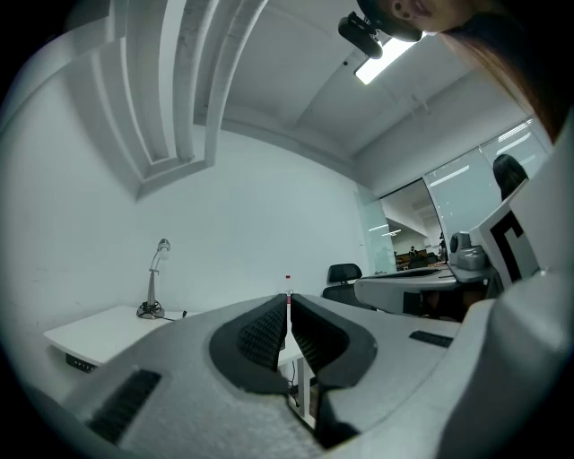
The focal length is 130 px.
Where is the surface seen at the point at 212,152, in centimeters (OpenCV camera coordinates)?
(-60.0, -60.2, 90.9)

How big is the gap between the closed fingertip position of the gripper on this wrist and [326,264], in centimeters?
127.2

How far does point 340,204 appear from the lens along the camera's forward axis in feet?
5.564

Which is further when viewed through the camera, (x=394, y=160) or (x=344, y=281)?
(x=394, y=160)

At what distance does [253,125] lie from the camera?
1654 millimetres

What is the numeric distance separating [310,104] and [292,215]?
210.3cm

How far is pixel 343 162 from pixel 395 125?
1.717 metres

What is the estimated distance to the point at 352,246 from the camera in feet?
5.111

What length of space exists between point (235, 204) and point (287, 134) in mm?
1660

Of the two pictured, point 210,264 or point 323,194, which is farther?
point 323,194

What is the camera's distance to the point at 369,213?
6.614ft

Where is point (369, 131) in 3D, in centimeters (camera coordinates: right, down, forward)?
(176.1, -211.7, 230.1)

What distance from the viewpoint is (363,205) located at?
2.005 meters

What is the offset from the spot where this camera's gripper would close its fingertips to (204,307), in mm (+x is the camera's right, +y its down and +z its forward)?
(-541, 459, 608)

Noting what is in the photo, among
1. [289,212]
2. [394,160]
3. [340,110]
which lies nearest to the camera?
[289,212]

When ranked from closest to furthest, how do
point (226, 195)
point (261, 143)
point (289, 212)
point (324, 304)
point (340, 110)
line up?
point (324, 304) → point (226, 195) → point (289, 212) → point (261, 143) → point (340, 110)

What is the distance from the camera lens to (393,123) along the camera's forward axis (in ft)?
6.617

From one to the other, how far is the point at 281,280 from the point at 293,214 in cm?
60.5

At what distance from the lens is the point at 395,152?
2.290m

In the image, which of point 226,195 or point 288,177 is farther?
point 288,177

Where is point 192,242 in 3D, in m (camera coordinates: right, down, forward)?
(-0.648, 0.095, 0.806)

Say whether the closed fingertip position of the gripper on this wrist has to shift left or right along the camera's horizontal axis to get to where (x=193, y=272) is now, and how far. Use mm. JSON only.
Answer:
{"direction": "left", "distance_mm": 623}

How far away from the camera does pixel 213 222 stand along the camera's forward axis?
913 millimetres

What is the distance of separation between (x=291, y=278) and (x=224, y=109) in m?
2.368

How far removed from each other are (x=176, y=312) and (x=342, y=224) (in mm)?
1744

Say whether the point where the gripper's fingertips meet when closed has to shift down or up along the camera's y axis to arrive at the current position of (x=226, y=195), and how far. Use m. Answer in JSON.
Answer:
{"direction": "up", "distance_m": 0.317}

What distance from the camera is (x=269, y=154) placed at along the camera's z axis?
54.41 inches
